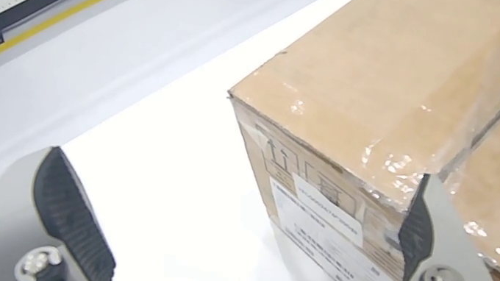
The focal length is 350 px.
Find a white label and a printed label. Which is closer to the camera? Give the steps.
White label: pixel (350, 268), depth ≈ 23.0 cm
Printed label: pixel (308, 193), depth ≈ 20.3 cm
Comparison: 20.3 < 23.0
Answer: printed label
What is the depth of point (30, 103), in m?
1.589
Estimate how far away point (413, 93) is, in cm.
17.6
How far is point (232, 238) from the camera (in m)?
0.328
